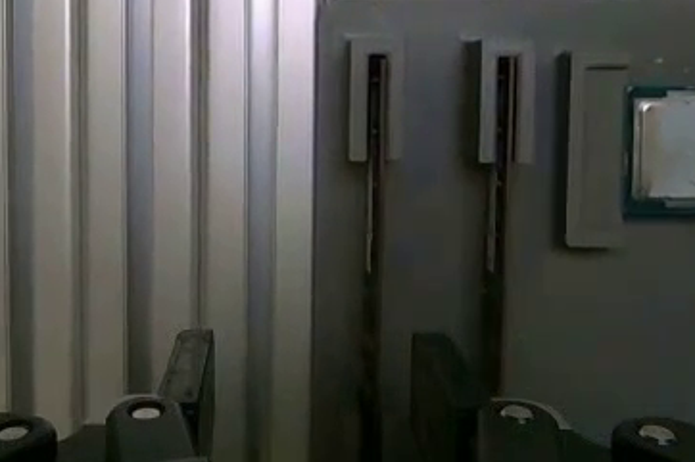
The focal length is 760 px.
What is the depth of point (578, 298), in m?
0.233
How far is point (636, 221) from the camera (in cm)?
23.0
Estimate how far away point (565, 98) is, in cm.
22.6
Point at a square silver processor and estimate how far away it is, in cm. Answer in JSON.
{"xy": [692, 135], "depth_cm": 21.6}
